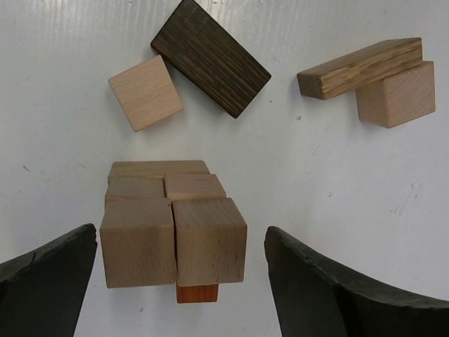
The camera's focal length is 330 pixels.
Which vertical edge of the frame is not the closest one to the cube at <145, 92>, left or right? right
Which side should I shove the cube at <145, 92> from, left or right, so it slides out of the frame across the more distant side edge? left
Cropping in from just one edge, from which edge, top or bottom, would the reddish-brown block at <197, 293> survive longer than the cube at <145, 92>? top
